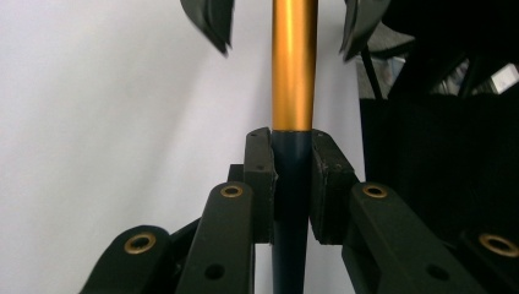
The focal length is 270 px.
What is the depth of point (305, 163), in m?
0.089
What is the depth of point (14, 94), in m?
0.198
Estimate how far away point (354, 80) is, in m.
0.266
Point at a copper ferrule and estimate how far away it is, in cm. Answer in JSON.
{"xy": [294, 21], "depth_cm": 7.8}
